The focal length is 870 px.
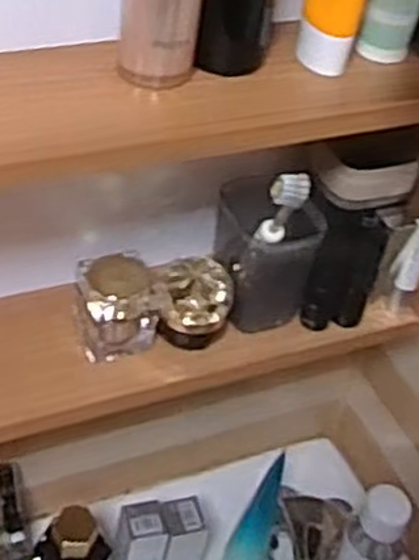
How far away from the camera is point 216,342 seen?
2.015 feet

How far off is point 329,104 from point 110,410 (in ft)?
0.81

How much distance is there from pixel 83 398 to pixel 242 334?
4.73 inches

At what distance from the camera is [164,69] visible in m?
0.45

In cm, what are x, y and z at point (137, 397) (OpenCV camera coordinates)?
(-4.9, 7.6, 58.9)

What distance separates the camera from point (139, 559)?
2.506 ft

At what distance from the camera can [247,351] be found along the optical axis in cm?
62.5

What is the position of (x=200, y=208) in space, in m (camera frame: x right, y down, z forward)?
(-0.007, -0.053, 0.628)

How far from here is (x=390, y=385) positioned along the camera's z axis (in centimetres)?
86.1

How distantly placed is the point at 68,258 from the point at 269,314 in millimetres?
148

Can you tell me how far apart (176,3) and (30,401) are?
0.935 ft

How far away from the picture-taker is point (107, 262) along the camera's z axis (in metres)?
0.58

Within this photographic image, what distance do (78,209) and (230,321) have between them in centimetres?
13.1

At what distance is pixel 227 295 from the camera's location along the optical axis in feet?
1.90

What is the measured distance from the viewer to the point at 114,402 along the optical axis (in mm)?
587

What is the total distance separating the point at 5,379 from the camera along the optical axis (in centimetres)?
57.9

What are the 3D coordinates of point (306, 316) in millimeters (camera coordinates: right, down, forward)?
(67, 23, 631)
